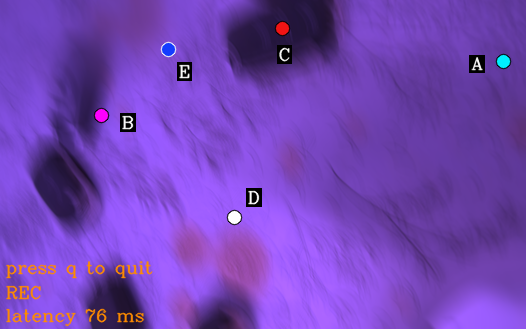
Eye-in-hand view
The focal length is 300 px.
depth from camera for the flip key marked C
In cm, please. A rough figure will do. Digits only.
17
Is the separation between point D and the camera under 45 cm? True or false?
True.
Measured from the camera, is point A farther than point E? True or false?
False.
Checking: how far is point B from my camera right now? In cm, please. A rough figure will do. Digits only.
26
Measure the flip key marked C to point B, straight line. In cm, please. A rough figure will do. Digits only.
17
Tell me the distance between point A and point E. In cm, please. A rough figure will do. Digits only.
21
